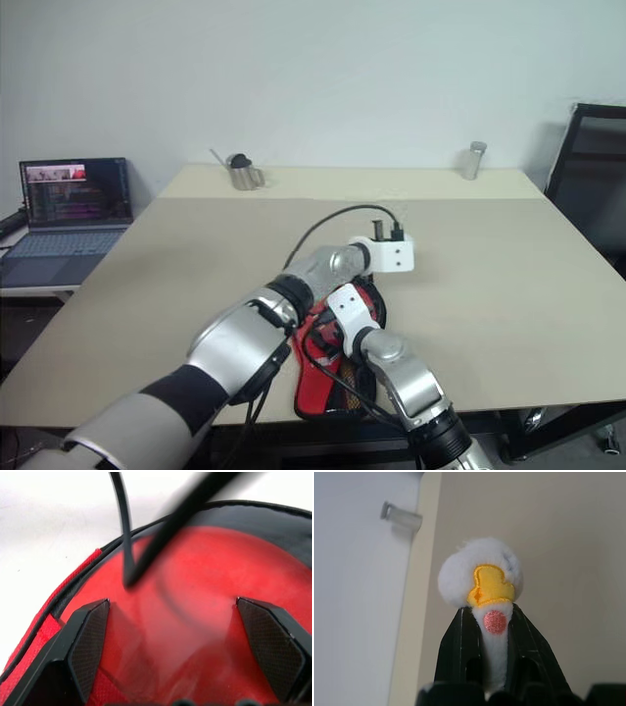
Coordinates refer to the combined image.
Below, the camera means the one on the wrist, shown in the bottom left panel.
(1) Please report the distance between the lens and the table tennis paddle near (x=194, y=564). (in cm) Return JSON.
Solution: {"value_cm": 11.6}
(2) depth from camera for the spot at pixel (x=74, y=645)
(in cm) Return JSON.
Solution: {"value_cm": 6.3}
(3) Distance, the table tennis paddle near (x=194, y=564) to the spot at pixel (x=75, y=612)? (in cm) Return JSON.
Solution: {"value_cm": 7.2}
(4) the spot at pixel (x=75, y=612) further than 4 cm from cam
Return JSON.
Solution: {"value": true}
